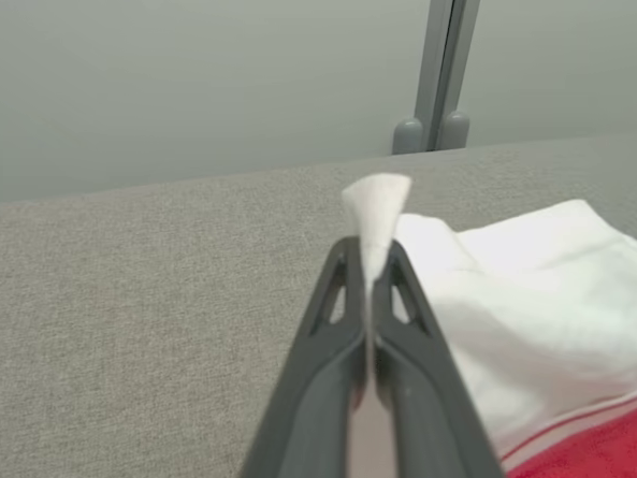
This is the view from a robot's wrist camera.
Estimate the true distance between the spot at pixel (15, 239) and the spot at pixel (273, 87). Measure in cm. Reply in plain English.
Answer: About 32.0 cm.
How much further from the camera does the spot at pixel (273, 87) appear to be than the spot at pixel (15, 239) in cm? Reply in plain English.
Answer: About 24.8 cm further away.
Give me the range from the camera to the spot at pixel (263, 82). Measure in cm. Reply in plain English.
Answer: The spot at pixel (263, 82) sits about 56.0 cm away.
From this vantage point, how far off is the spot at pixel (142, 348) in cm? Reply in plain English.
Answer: Roughly 25.3 cm from the viewpoint.
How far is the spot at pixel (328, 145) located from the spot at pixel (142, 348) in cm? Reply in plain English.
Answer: Close to 42.3 cm.
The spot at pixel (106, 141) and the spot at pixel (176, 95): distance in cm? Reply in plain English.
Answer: Somewhere around 8.8 cm.
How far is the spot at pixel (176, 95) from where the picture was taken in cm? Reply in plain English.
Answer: Depth: 55.1 cm.
